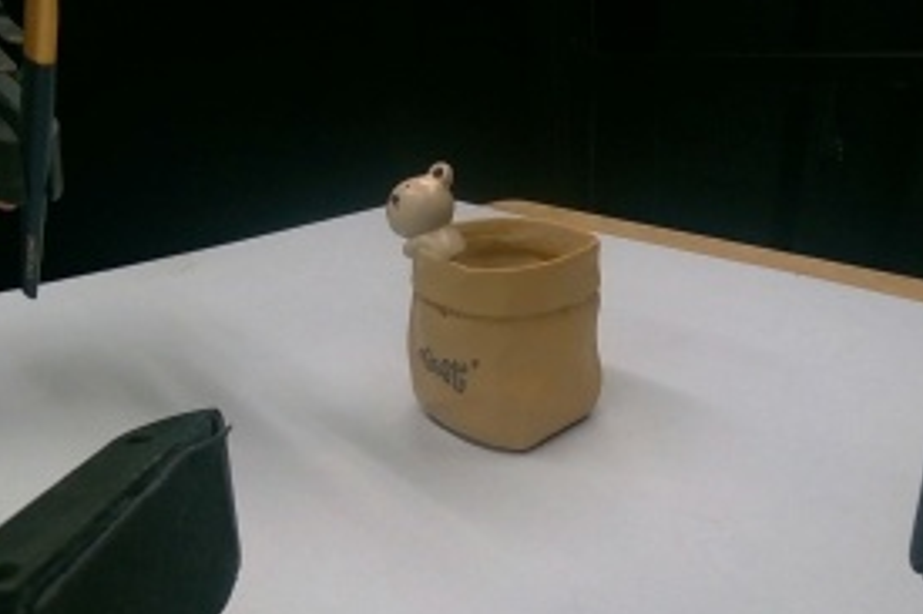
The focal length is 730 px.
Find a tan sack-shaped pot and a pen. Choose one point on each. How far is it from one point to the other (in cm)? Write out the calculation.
Tan sack-shaped pot: at (505, 360), depth ≈ 27.9 cm
Pen: at (35, 105), depth ≈ 21.8 cm
Gap in the image plane ≈ 16.0 cm
Depth gap = 27.9 - 21.8 = 6.1 cm
Total distance = sqrt(gap in the image plane^2 + depth gap^2) = sqrt(16.0^2 + 6.1^2) = 17.1 cm
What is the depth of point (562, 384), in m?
0.292
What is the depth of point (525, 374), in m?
0.281
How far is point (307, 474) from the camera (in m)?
0.292
